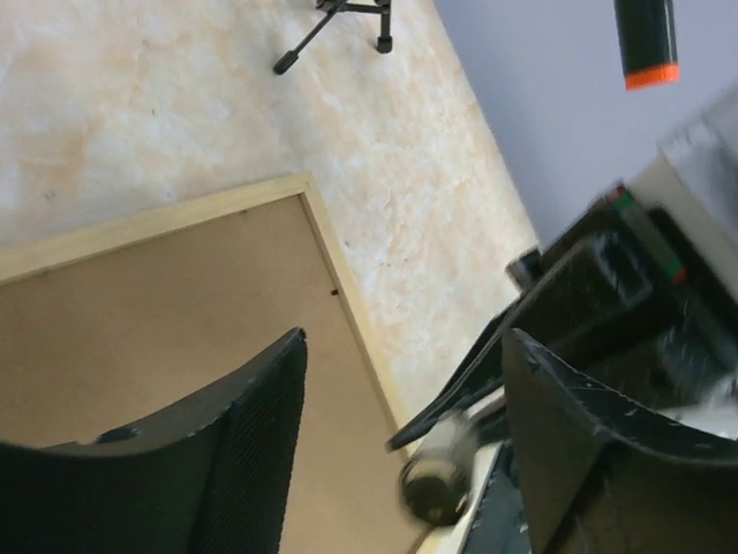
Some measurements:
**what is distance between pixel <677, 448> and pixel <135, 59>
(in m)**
Approximately 0.361 meters.

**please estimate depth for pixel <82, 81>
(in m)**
Approximately 0.300 meters.

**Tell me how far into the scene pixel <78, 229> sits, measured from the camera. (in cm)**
Approximately 27.2 centimeters.

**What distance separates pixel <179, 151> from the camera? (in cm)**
Approximately 33.7 centimeters.

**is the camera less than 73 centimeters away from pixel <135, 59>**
Yep.

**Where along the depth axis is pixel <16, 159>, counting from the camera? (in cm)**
Approximately 26.8 centimeters.

